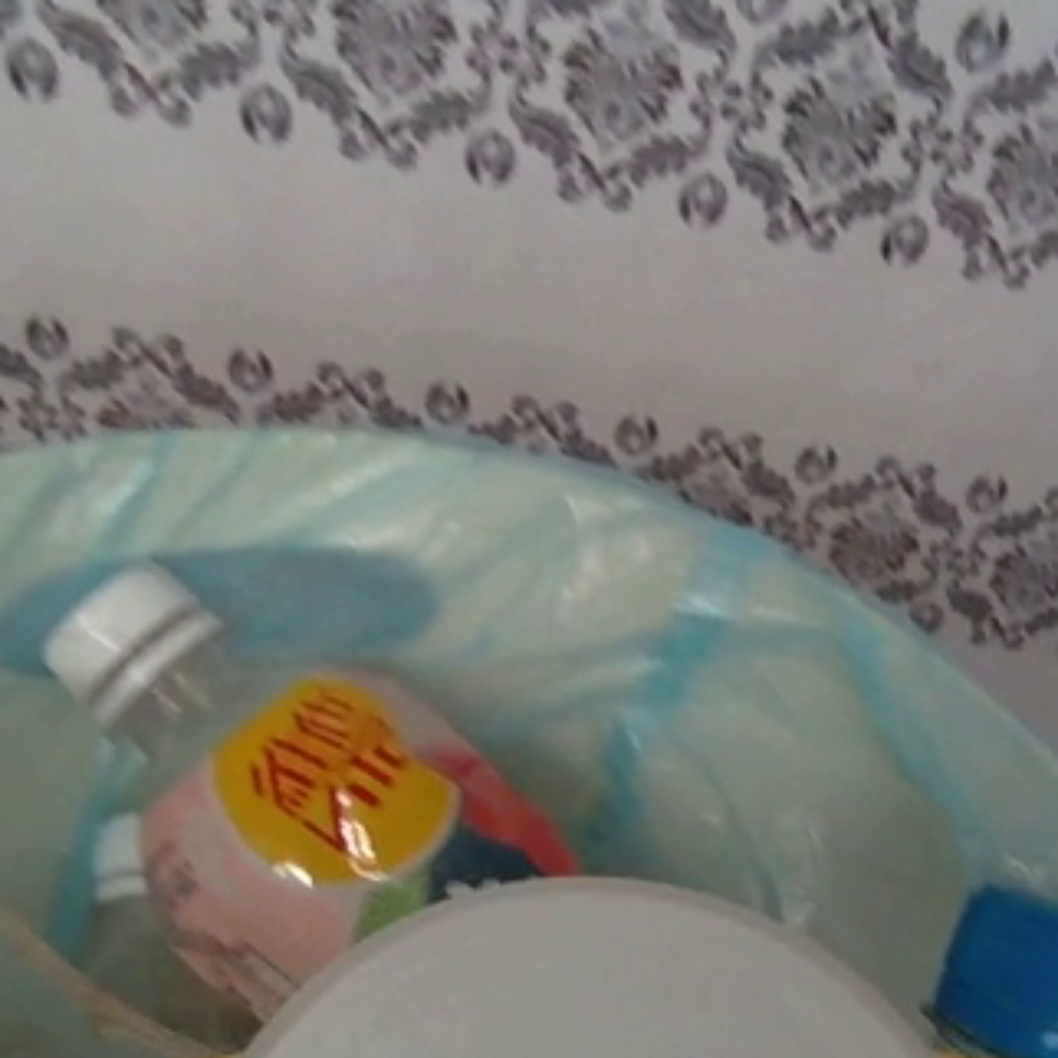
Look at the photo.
Going by the picture, should the white cap near column 113, row 645 be shifted left or right to make it more off-centre?
1: right
2: left
2: left
Looking from the camera, where would a wedge on the blue cap near column 1049, row 990 stop it from drifting sideways into the white cap near column 113, row 645, left or right?
1: right
2: left
2: left
